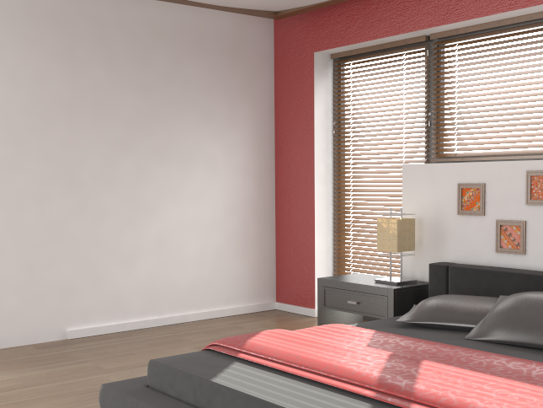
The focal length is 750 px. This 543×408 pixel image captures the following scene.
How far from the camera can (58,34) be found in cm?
514

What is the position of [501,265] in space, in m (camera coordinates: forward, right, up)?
(4.53, 1.39, -0.37)

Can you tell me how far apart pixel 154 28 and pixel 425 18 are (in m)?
1.98

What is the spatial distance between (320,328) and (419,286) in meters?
1.18

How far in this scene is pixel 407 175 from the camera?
5.09m

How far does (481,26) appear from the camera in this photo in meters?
4.92

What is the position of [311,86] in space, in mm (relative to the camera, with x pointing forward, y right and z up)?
(5979, 313, 930)

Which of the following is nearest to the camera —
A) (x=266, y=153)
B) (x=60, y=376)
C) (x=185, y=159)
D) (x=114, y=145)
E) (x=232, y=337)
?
(x=232, y=337)

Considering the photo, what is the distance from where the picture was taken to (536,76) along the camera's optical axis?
465 cm

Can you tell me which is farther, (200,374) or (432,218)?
(432,218)

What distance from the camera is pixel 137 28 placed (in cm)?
552

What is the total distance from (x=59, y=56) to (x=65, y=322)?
6.02 feet

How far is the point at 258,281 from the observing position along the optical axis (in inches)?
247

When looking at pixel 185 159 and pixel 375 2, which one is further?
pixel 185 159

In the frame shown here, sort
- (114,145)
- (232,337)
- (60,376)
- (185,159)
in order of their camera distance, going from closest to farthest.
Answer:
(232,337) < (60,376) < (114,145) < (185,159)

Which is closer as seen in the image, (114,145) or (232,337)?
(232,337)

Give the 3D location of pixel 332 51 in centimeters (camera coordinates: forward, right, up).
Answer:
(592, 48, 119)

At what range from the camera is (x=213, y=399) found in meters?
2.89

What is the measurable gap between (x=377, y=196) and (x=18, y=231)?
2.60 metres

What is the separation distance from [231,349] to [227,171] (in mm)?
2827

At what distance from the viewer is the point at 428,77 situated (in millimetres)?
5327

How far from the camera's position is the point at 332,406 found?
257cm

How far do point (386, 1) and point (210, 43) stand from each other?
1.43 m
